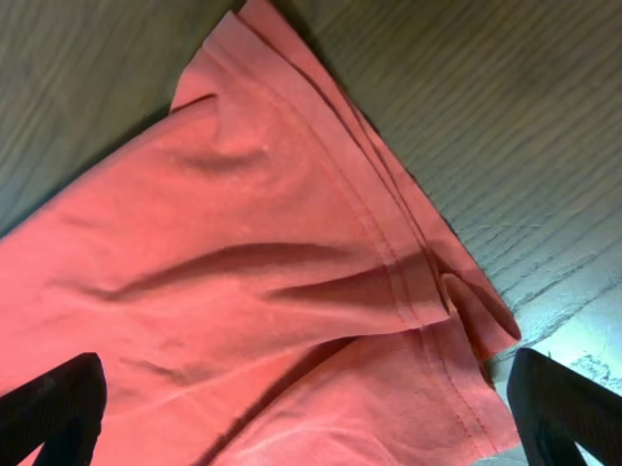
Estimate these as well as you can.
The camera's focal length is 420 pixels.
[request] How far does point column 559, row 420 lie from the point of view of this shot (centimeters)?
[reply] Roughly 7.9 centimeters.
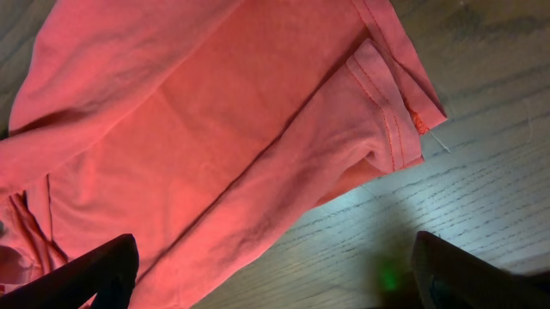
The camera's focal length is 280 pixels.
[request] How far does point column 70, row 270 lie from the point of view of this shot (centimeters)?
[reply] Roughly 6.7 centimeters.
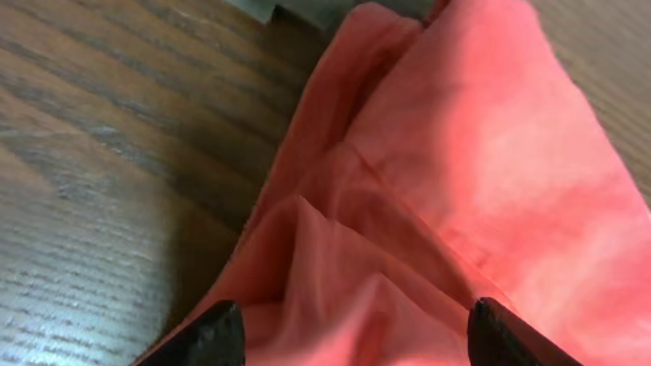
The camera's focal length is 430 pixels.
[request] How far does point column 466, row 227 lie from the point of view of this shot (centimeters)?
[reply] Roughly 17.1 centimeters.
